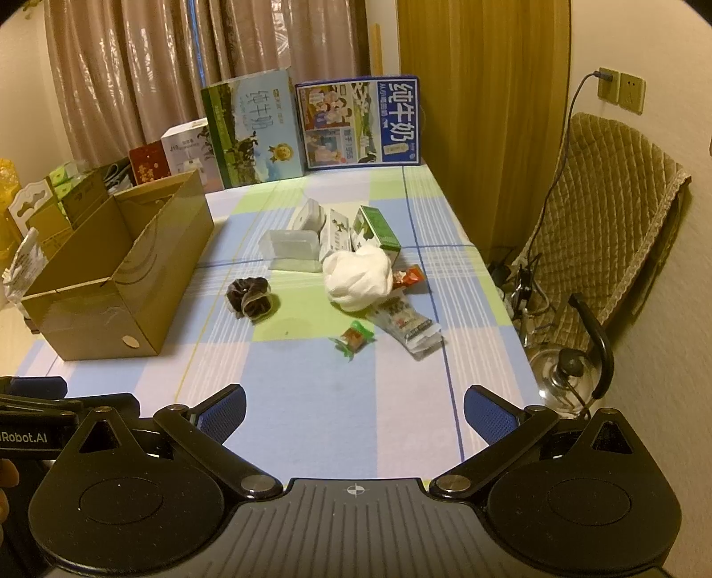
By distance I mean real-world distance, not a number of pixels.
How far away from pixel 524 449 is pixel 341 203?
2.016ft

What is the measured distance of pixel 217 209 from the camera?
676 millimetres

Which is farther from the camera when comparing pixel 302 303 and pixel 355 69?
pixel 355 69

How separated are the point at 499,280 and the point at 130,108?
189.2 centimetres

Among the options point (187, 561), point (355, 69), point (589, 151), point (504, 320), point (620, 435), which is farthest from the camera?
point (355, 69)

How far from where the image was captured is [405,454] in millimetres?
271

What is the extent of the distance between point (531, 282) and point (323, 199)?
527 mm

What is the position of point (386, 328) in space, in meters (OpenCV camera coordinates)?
(0.035, 0.023, 0.375)

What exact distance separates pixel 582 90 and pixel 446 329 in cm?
83.2

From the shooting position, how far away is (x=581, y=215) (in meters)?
0.677

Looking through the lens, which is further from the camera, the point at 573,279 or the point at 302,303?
the point at 573,279

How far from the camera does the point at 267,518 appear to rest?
0.047 m

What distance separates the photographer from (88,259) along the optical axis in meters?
0.453

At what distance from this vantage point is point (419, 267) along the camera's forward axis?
16.92 inches

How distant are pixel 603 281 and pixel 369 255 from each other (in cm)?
59.5

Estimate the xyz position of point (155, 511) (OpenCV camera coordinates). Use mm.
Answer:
(-35, 36, 42)

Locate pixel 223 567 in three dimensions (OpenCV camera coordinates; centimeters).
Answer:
(-1.9, 3.8, 3.5)

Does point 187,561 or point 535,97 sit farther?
point 535,97

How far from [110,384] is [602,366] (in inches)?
25.77

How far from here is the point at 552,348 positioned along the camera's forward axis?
506 millimetres

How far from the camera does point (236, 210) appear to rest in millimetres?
654

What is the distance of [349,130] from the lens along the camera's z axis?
0.698 m

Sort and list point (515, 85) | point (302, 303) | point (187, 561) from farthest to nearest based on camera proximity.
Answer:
point (515, 85) → point (302, 303) → point (187, 561)
